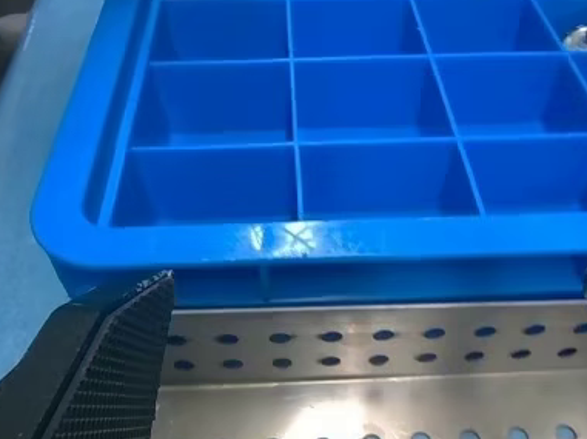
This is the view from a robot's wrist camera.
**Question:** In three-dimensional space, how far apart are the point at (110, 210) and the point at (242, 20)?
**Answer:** 12.2 centimetres

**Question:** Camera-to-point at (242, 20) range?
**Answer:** 25.2 centimetres

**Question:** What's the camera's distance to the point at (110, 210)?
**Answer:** 16.3 centimetres

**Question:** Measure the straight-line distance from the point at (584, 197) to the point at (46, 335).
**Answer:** 19.0 centimetres

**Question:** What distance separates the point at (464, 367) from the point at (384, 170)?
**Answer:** 6.6 centimetres

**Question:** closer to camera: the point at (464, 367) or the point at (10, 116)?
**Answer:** the point at (464, 367)

